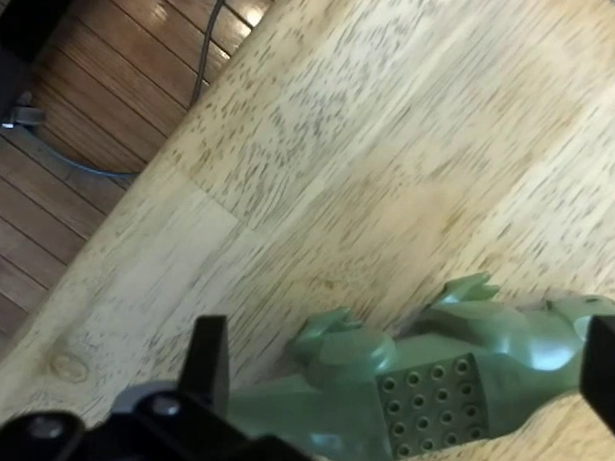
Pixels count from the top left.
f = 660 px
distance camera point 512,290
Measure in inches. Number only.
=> 10.2
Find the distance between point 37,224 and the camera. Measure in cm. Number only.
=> 112.7
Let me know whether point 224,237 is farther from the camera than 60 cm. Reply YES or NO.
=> NO.
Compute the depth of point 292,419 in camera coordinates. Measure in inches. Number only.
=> 8.5
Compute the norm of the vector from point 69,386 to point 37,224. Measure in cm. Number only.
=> 95.4
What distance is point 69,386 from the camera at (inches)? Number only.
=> 9.9
